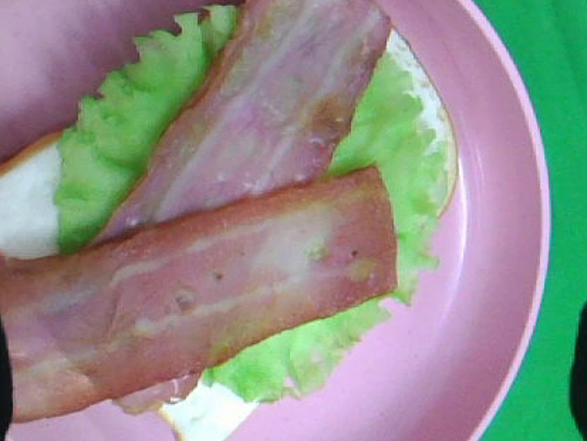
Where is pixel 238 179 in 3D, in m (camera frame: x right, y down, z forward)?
(-0.016, -0.011, 0.198)

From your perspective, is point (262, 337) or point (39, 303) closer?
point (39, 303)

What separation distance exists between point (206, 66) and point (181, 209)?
0.132 ft

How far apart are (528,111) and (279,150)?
0.274ft

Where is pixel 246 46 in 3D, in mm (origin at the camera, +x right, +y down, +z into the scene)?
(-13, -48, 190)

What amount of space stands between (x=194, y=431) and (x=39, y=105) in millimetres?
107

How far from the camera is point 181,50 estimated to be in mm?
187

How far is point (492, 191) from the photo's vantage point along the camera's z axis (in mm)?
243

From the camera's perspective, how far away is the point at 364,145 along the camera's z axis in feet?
0.691

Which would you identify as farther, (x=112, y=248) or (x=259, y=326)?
(x=259, y=326)

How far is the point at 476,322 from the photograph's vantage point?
0.253m

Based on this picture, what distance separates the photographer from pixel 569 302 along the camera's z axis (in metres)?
0.285

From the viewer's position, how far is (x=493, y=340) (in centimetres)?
24.9

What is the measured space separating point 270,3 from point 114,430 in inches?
5.51

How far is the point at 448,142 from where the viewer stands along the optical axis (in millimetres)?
222

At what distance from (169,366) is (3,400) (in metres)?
0.085

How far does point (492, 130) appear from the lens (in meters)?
0.232

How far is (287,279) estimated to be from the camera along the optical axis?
0.694ft

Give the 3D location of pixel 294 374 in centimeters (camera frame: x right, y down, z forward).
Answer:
(0.0, 4.7, 22.1)

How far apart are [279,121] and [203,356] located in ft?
0.232
